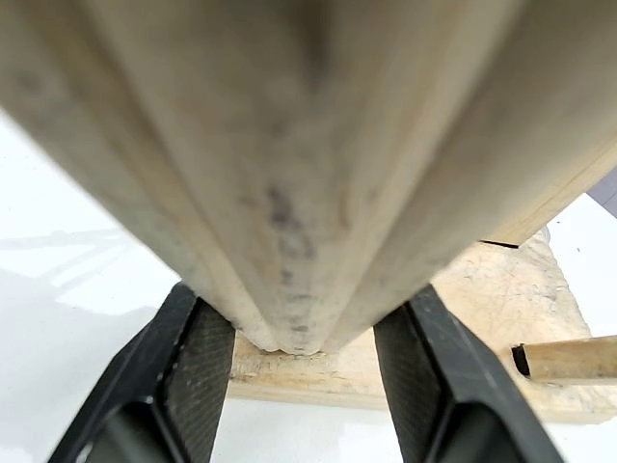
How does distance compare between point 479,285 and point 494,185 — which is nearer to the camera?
point 494,185

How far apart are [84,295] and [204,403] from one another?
0.110m

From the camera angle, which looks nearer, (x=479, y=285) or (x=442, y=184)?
(x=442, y=184)

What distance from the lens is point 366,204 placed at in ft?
0.142

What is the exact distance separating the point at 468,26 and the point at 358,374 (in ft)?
0.376

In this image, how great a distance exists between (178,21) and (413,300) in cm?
6.4

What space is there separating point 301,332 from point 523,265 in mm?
175

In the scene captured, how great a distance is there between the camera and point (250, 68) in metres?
0.029

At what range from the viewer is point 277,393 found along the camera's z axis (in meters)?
0.112

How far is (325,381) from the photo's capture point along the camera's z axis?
0.113 meters

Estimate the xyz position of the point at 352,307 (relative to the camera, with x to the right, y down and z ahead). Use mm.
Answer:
(11, 14, 68)

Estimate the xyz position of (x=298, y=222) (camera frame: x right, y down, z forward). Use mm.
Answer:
(-1, -4, 46)

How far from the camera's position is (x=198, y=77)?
1.20 inches

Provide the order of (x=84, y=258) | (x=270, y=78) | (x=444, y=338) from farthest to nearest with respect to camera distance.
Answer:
1. (x=84, y=258)
2. (x=444, y=338)
3. (x=270, y=78)

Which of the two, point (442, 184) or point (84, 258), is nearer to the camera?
point (442, 184)

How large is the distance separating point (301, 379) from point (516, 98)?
106 millimetres

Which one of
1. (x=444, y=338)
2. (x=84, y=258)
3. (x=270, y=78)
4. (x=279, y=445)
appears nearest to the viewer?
(x=270, y=78)

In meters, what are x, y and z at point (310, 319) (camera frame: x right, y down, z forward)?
(0.001, 0.017, 0.070)

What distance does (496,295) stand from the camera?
6.54 inches

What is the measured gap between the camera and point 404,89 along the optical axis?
1.24 inches

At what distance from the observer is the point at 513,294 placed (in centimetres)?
16.9

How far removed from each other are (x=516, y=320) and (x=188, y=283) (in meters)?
0.173

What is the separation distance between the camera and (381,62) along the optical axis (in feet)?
0.097
